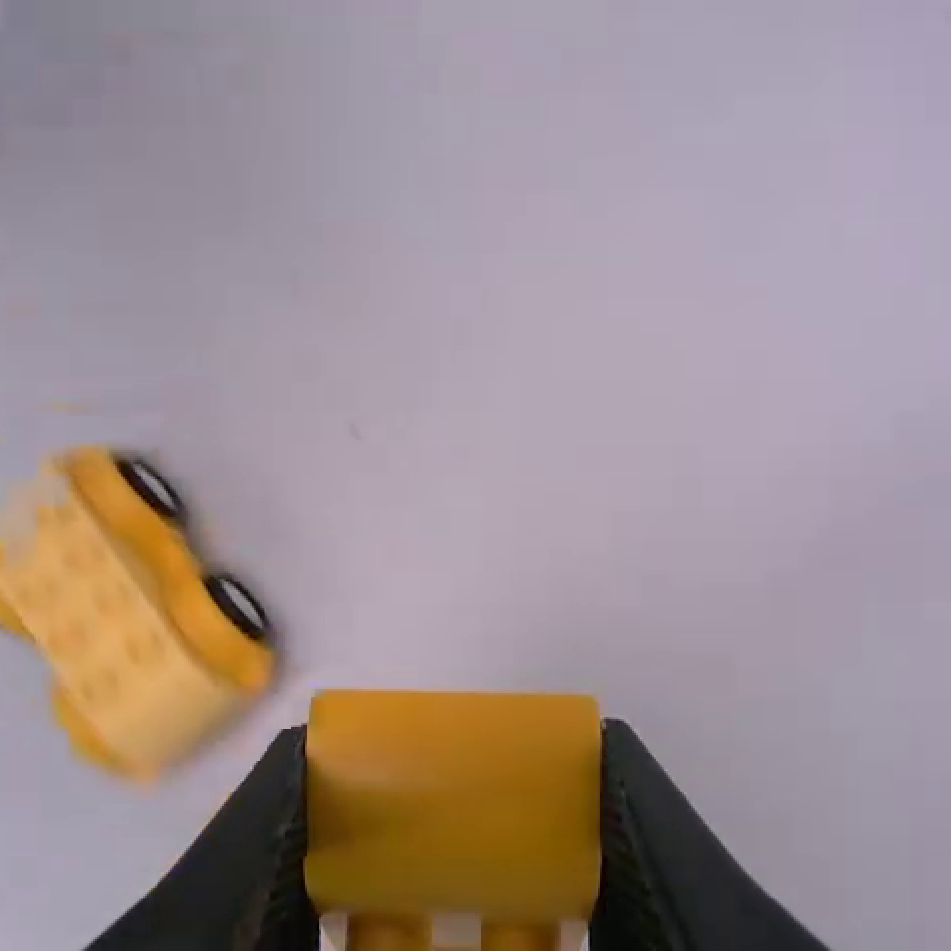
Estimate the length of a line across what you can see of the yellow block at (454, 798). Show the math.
Real span ≈ 2.2 cm
Edge pixels: (452, 913), (456, 695)
Span in pixels = √((456 - 452)² + (913 - 695)²) = 218 px
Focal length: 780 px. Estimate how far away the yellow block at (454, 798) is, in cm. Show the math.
Distance = focal length · real span / span in pixels = 780 · 2.2 / 218 = 7.9 cm
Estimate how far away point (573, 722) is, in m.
0.082
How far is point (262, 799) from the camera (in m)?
0.073
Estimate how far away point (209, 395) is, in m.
0.258
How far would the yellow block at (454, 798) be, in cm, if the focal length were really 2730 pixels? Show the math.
Distance = focal length · real span / span in pixels = 2730 · 2.2 / 218 = 27.6 cm
